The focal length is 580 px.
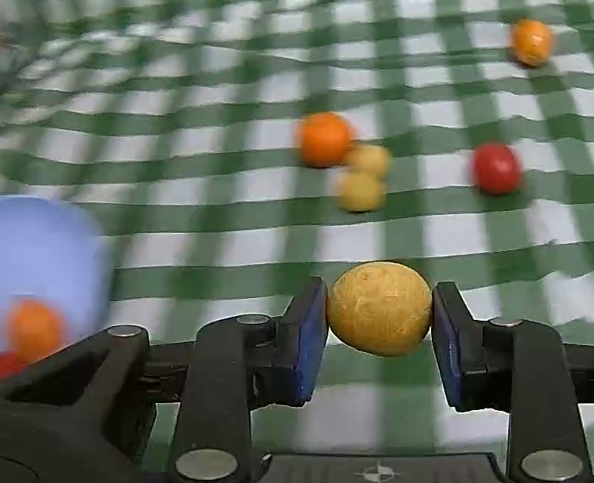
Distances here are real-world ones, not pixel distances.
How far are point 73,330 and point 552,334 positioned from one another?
0.269 m

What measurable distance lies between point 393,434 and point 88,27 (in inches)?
23.55

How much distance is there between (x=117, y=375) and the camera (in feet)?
0.274

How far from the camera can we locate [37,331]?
11.41 inches

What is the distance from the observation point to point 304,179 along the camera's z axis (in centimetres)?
39.0

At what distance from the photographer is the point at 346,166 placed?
394 mm

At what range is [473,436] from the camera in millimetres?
240

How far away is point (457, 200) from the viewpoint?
34.9 cm

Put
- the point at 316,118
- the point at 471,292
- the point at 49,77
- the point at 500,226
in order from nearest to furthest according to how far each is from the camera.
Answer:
the point at 471,292
the point at 500,226
the point at 316,118
the point at 49,77

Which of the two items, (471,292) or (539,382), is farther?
(471,292)

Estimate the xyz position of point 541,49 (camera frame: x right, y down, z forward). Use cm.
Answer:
(19.3, -15.1, 42.1)

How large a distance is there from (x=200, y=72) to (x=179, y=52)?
1.95 inches

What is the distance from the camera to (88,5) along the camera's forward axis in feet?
2.081

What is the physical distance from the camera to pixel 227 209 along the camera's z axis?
384 millimetres

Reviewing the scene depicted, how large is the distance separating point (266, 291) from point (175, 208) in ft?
0.352

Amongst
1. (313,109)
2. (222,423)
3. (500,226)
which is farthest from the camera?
(313,109)

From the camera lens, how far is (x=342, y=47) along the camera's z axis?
1.667 ft

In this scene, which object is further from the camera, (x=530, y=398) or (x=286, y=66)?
(x=286, y=66)

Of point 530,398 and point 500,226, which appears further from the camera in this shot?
point 500,226

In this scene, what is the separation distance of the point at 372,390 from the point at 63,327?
0.541 feet

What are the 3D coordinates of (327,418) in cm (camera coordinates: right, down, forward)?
(1.2, 8.1, 26.1)

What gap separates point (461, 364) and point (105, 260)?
1.005 ft

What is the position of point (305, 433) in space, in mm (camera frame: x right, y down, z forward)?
(2, 87, 257)
